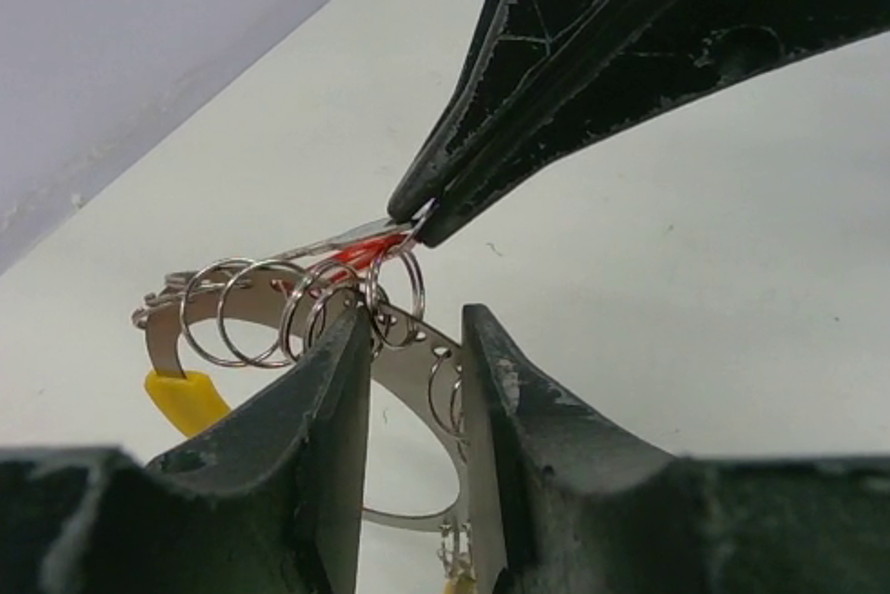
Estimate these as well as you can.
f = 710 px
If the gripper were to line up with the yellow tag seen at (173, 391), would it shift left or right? Left
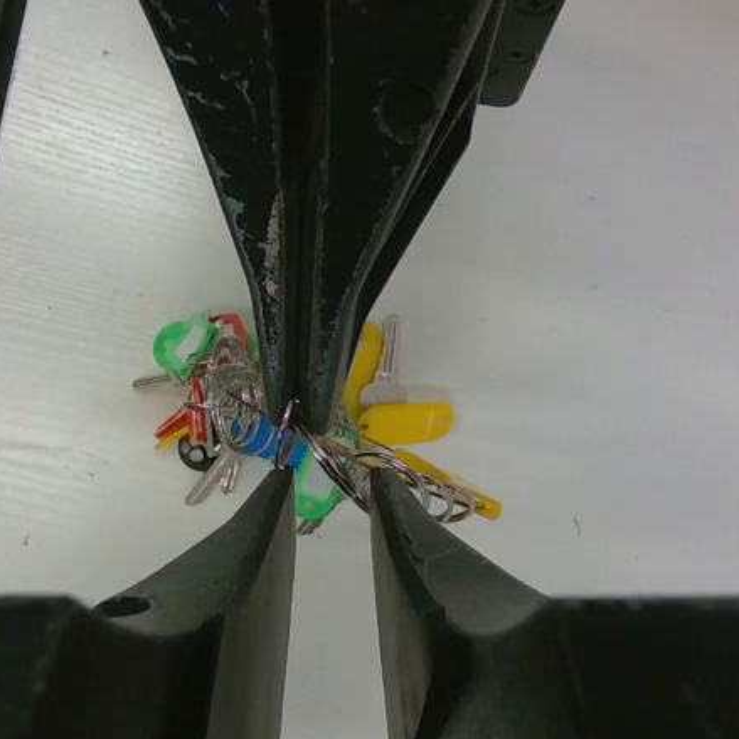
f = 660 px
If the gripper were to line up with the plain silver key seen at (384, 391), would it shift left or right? Right
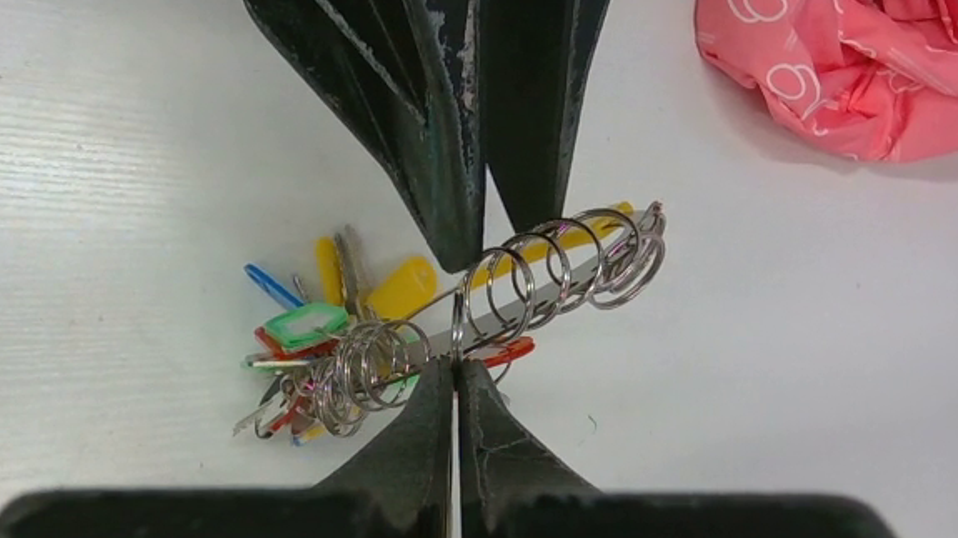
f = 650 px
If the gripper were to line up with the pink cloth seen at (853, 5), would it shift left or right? Right
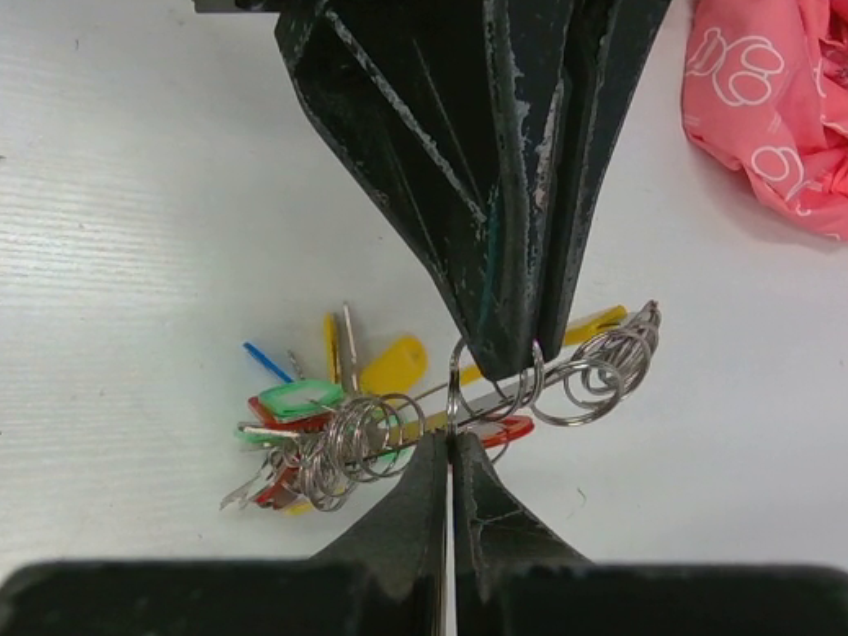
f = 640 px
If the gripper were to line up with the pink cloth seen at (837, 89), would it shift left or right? Right
